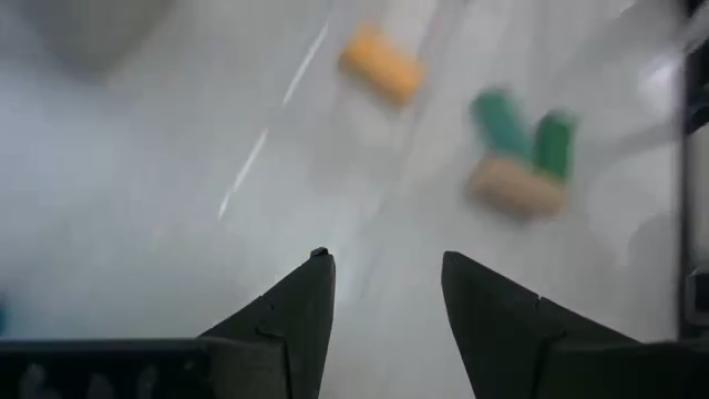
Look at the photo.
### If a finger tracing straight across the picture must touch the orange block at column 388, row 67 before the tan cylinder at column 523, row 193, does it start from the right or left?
left

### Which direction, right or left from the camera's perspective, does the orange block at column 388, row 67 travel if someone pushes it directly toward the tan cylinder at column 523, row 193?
right

